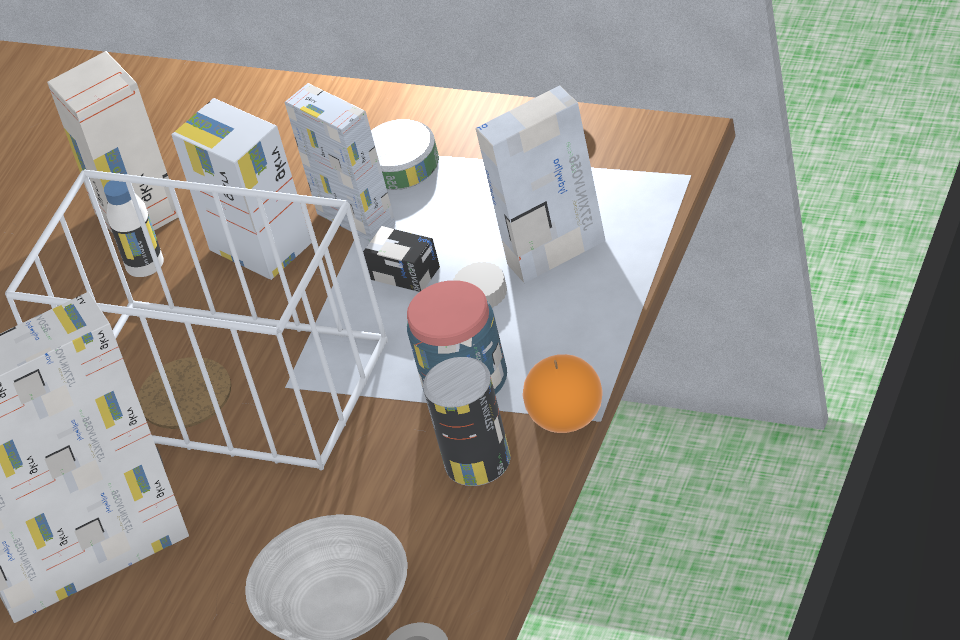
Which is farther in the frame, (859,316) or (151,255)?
(859,316)

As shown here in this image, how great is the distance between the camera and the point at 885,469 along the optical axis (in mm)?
2568

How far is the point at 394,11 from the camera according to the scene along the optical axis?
3.416 meters

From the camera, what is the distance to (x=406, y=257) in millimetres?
3046

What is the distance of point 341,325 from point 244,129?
22.9cm

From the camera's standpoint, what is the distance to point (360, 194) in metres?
3.087

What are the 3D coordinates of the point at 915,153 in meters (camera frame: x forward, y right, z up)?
(4.017, 0.601, 0.230)

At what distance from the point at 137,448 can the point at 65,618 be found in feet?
0.628

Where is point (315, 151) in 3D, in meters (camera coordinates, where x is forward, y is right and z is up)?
(3.095, -0.175, 0.179)

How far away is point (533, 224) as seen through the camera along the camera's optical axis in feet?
9.866

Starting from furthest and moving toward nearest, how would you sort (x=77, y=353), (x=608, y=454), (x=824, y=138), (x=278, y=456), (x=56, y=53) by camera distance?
(x=824, y=138)
(x=608, y=454)
(x=56, y=53)
(x=278, y=456)
(x=77, y=353)

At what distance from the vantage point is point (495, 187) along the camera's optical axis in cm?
297.7

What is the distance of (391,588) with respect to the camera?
276.2 centimetres

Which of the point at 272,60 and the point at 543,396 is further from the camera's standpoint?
the point at 272,60

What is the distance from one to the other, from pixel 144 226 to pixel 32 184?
1.094ft

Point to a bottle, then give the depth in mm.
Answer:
(131,230), 3117 mm

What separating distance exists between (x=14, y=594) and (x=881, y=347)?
4.523 feet

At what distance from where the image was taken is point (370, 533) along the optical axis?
2.795 meters
